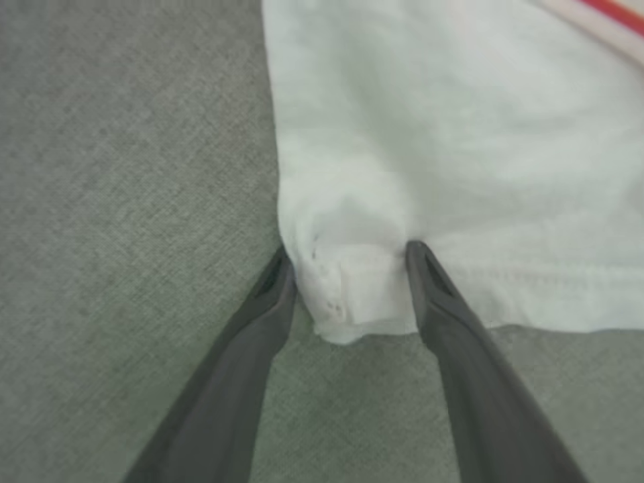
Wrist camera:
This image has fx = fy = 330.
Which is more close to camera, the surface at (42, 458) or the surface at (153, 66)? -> surface at (153, 66)
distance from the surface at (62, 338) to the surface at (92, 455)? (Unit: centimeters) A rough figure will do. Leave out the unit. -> 4
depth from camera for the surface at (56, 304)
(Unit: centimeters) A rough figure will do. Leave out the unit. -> 9
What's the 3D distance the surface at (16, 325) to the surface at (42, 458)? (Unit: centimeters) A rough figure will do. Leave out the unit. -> 4
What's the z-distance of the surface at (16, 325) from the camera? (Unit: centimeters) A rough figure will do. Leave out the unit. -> 9
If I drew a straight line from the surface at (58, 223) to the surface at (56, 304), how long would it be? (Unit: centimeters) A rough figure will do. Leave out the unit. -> 2
